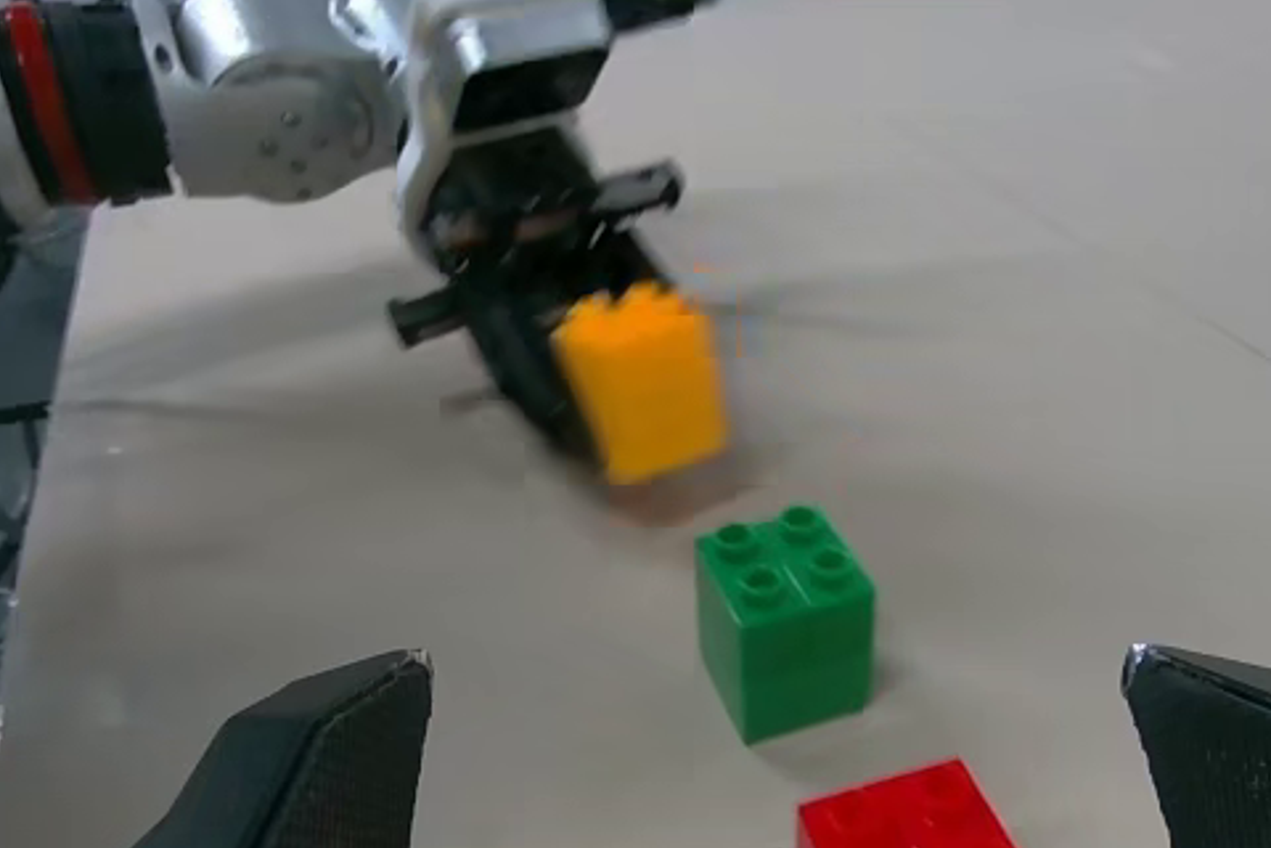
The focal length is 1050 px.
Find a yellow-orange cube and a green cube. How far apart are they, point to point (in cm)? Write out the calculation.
Yellow-orange cube: at (636, 356), depth ≈ 25.6 cm
Green cube: at (785, 589), depth ≈ 20.9 cm
Difference in the image plane ≈ 6.4 cm
Depth difference = 25.6 - 20.9 = 4.7 cm
Distance = √(difference in the image plane² + depth difference²) = √(6.4² + 4.7²) = 7.9 cm
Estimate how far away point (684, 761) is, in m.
0.230
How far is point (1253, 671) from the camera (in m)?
0.089
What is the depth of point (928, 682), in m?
0.243
